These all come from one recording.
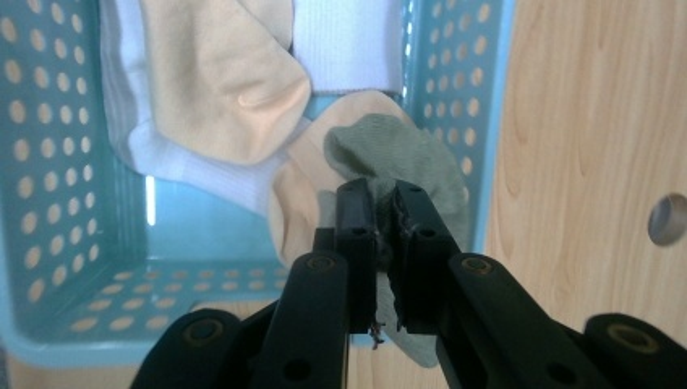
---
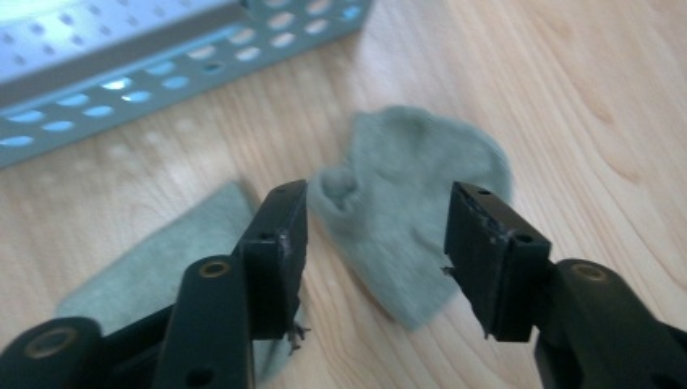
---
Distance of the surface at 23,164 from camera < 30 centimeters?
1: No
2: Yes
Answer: 2
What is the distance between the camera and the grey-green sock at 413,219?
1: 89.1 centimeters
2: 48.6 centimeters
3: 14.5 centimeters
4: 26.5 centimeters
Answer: 3
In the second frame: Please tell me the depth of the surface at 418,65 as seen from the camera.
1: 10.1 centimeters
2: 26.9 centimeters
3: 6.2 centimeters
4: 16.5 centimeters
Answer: 4
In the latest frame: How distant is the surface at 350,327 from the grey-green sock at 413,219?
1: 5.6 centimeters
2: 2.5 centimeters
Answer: 1
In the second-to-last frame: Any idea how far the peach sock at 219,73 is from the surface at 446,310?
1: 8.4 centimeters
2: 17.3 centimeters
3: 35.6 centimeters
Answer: 2
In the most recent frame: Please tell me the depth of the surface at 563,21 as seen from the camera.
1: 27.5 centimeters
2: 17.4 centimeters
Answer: 2
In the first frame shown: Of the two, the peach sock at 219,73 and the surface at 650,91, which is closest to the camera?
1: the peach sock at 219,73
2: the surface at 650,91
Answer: 1
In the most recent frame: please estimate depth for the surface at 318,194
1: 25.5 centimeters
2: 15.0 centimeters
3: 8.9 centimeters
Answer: 2
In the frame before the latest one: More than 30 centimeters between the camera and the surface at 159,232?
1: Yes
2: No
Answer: 2
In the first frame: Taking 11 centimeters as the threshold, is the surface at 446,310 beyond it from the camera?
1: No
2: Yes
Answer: 1
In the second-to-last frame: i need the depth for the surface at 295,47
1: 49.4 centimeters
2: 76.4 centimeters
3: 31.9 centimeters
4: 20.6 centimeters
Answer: 4
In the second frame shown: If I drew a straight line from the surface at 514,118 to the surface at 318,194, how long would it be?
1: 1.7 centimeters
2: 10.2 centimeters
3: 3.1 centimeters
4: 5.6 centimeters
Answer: 2
